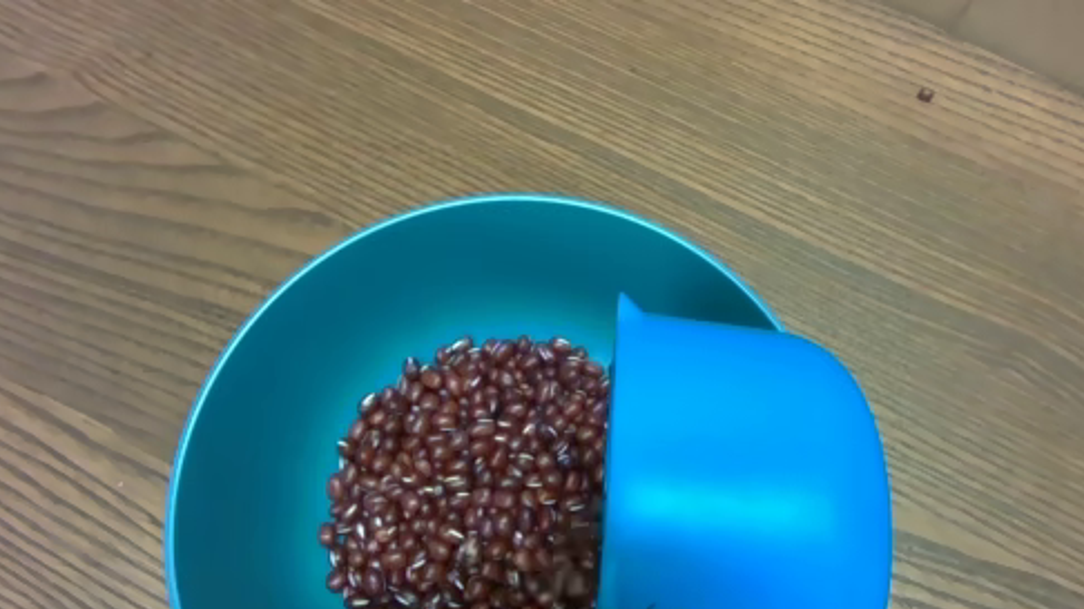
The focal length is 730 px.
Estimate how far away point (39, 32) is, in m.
0.323
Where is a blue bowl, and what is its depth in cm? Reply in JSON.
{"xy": [224, 447], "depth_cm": 18.5}
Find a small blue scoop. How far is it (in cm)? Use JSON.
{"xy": [748, 536], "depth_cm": 10.5}
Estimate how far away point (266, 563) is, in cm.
20.0
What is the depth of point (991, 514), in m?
0.297
